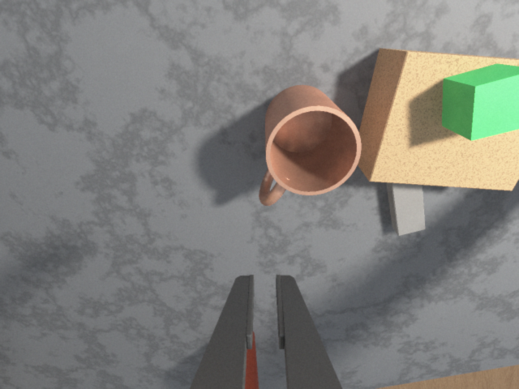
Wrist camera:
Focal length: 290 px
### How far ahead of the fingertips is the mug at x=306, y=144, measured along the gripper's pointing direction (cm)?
19.9 cm

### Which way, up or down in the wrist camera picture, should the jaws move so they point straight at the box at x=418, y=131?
up

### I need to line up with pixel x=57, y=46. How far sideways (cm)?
17.8 cm to the left

